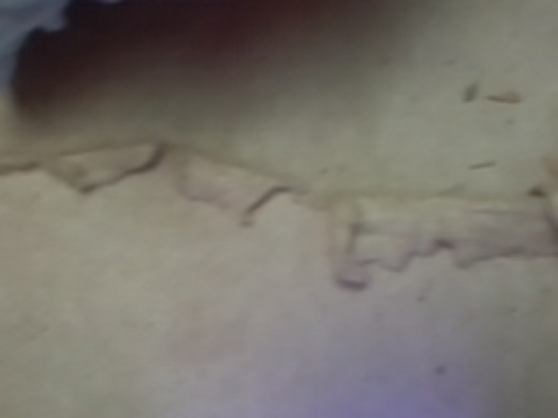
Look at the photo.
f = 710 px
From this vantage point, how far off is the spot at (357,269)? 60 millimeters
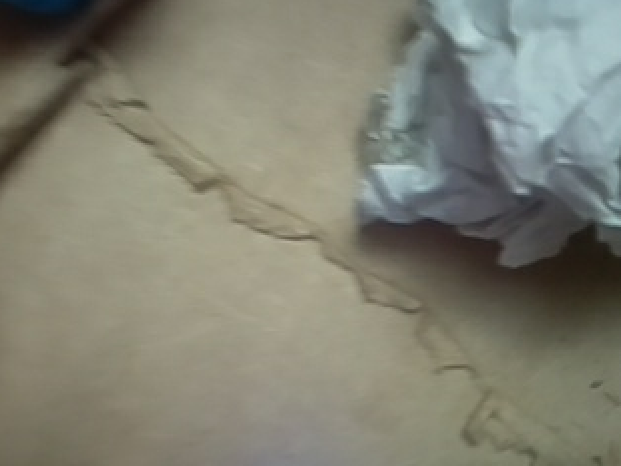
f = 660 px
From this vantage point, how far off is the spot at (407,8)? 101 millimeters
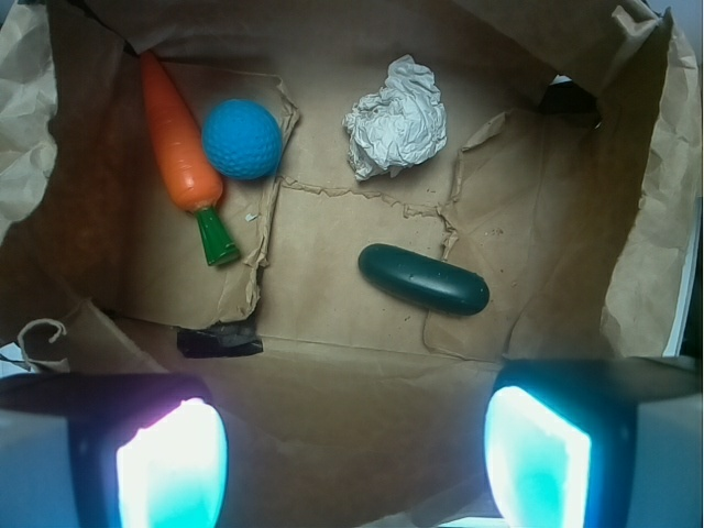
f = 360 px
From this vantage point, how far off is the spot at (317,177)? 210 millimeters
